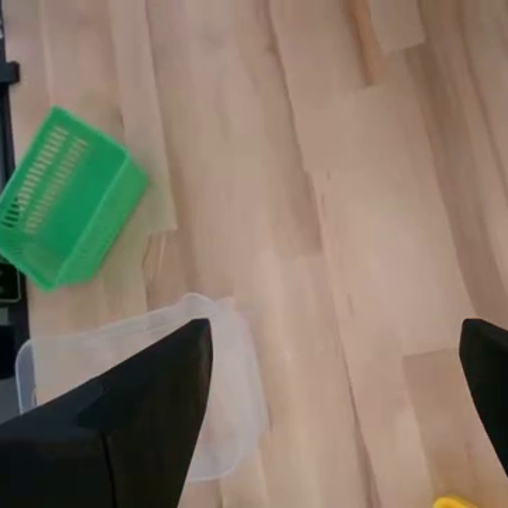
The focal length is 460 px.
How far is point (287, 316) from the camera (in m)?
0.414
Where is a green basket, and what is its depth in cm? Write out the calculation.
Position in the image: (75, 188)
Opposite edges: (13, 175), (114, 236)
Size in pixels = sqrt((114 - 13)**2 + (236 - 175)**2) = 118 px
Real size ~ 12.1 cm
Distance = focal length * real size / size in pixels = 460 * 12.1 / 118 = 47.2 cm
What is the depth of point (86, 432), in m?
0.056
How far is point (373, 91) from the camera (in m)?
0.420
